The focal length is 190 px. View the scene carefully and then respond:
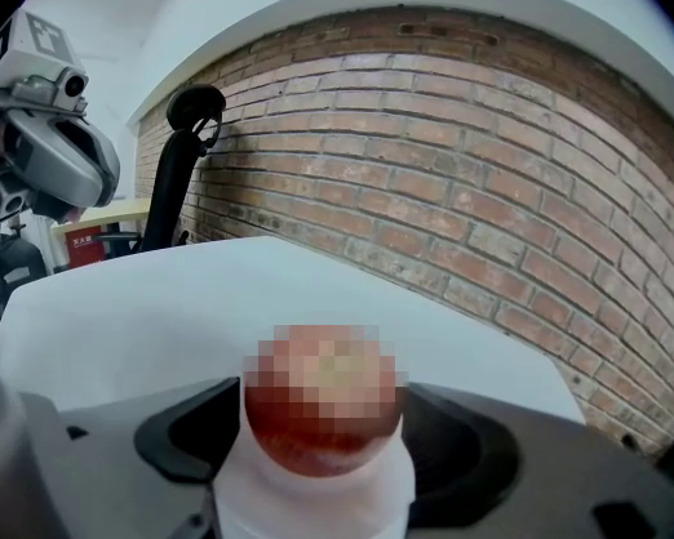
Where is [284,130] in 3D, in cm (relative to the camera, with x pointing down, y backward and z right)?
(-38.7, -47.7, -13.8)

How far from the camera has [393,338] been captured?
0.241 meters

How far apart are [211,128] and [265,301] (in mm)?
828

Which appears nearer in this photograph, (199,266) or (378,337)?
(378,337)

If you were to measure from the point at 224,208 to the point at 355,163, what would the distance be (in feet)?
1.719

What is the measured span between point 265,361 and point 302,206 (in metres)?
0.471

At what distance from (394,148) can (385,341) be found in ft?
1.218

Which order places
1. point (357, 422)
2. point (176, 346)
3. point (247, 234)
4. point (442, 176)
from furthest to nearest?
point (247, 234), point (442, 176), point (176, 346), point (357, 422)

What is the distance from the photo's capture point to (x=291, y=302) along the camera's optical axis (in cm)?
26.7

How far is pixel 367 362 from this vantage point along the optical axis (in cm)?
8.5

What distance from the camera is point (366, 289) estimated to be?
0.363m

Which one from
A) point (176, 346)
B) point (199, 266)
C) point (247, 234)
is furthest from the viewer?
point (247, 234)

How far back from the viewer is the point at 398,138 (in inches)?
14.24

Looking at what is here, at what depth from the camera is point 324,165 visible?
1.468 ft

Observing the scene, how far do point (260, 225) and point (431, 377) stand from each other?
0.589 metres

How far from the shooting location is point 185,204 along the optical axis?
817mm

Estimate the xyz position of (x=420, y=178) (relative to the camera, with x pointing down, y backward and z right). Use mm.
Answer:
(-182, -362, 165)

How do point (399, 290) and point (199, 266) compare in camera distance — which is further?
point (399, 290)

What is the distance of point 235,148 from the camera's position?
0.575 m

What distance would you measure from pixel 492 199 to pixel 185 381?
0.505 m

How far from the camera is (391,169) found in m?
0.382

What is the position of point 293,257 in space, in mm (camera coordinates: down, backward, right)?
(-29, -439, -98)

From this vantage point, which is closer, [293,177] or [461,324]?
[461,324]
